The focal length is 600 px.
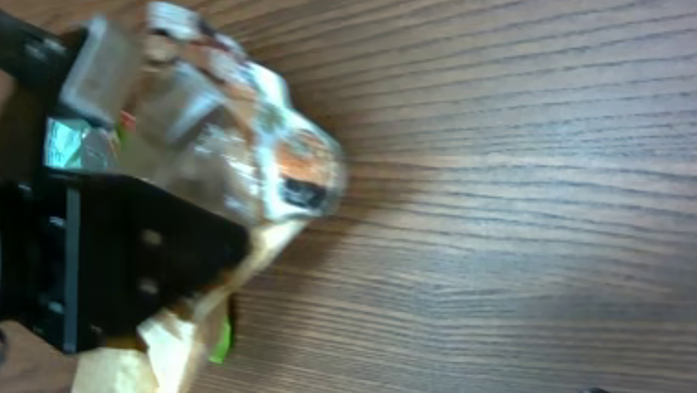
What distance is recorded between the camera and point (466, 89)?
1.133 ft

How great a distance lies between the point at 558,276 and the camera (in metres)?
0.33

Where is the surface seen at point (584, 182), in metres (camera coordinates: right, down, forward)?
(0.120, -0.007, 0.323)

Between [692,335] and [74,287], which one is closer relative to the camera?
[74,287]

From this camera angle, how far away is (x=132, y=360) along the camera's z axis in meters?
0.28

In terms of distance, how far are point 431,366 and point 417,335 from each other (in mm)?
19

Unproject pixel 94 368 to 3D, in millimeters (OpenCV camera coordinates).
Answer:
(-127, 86, 283)

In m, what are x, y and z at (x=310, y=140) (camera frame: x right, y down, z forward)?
(-0.020, -0.028, 0.303)

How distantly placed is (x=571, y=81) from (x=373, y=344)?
0.18 metres

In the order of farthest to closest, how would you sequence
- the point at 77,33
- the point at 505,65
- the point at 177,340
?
the point at 505,65 → the point at 177,340 → the point at 77,33

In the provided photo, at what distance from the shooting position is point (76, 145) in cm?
23.9

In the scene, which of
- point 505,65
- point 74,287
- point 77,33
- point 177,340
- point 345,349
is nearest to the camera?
point 74,287

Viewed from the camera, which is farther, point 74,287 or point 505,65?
point 505,65

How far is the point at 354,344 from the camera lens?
14.24 inches

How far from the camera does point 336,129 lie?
1.219 ft

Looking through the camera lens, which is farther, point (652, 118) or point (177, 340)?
point (652, 118)

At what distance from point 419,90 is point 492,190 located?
0.07 meters

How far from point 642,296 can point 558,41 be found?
5.41 inches

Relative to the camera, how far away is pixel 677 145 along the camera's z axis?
310 mm

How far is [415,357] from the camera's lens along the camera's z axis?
34.9 centimetres

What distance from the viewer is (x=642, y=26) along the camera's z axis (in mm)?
317

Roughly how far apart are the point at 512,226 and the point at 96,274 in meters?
0.22

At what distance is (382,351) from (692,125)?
0.20m
